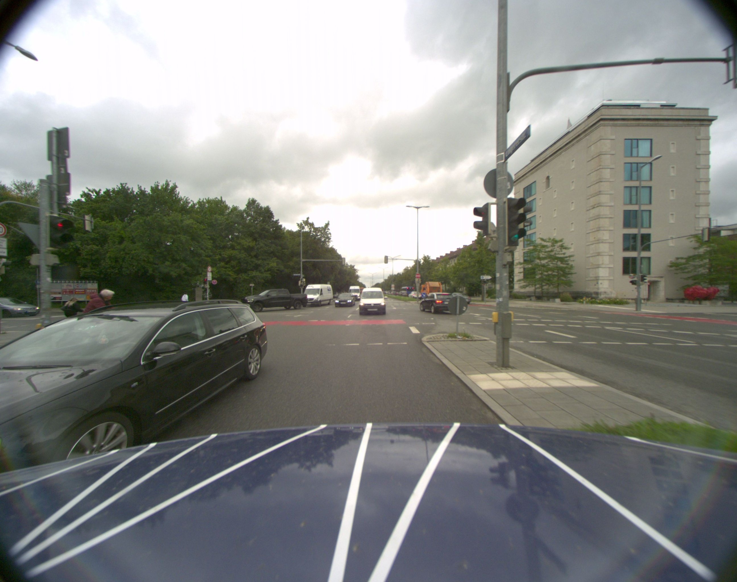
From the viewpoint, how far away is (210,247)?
108ft

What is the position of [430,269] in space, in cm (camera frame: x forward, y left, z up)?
(7371, -1717, 697)

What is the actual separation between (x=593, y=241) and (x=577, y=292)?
6590mm

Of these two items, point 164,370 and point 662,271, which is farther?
point 662,271

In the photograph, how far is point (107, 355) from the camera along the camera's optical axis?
3575 mm

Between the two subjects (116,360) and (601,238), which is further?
(601,238)

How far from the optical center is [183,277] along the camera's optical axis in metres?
29.6

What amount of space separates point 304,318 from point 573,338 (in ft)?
43.8

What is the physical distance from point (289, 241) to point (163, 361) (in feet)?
157

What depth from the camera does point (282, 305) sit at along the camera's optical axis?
23.3 meters

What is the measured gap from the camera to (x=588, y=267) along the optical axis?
3275 cm

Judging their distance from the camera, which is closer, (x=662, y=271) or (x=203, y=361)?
(x=203, y=361)

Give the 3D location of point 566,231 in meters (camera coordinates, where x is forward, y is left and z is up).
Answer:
(36.31, -27.58, 8.70)

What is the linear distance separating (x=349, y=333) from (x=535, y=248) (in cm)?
4044

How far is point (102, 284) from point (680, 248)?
219ft

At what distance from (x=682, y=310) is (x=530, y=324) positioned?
80.2 feet

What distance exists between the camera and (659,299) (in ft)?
102

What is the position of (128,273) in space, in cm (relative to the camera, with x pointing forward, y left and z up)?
(2557, 2384, 202)

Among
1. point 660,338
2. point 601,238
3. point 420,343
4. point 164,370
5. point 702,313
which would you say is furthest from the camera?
point 601,238

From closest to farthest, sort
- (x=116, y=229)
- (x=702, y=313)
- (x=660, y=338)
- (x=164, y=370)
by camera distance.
(x=164, y=370), (x=660, y=338), (x=702, y=313), (x=116, y=229)

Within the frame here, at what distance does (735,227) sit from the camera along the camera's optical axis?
3926 cm

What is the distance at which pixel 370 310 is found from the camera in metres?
16.4

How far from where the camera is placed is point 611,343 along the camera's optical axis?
8.46 meters
